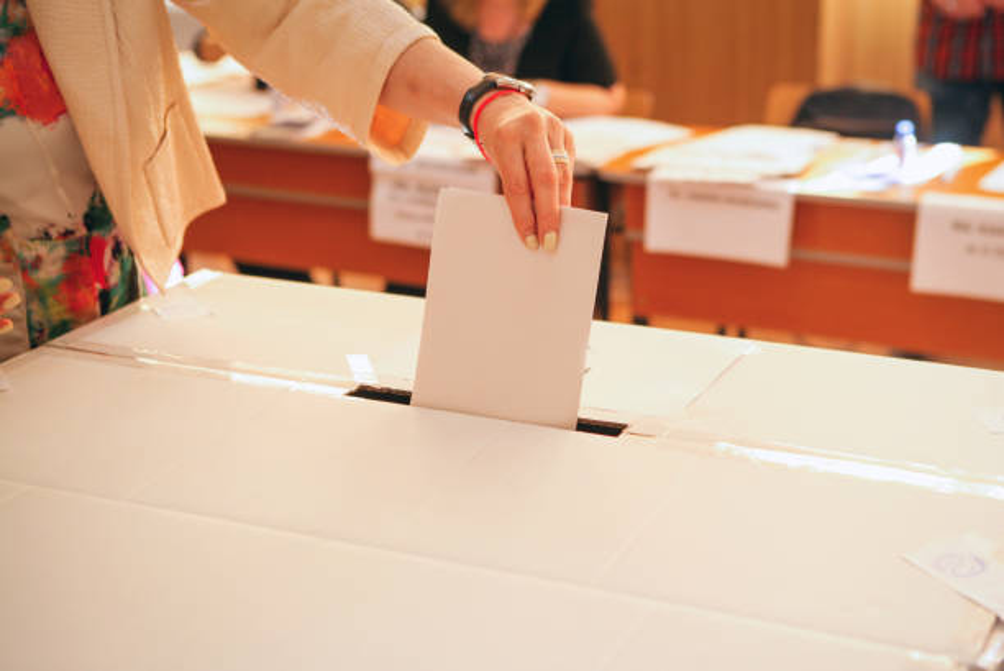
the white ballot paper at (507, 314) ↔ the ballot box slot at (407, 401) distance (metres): 0.13
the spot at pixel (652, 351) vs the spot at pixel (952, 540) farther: spot at pixel (652, 351)
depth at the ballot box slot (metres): 1.31
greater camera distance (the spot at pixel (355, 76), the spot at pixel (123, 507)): spot at pixel (355, 76)
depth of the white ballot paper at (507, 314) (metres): 1.23
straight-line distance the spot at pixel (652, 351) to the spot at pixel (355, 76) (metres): 0.32
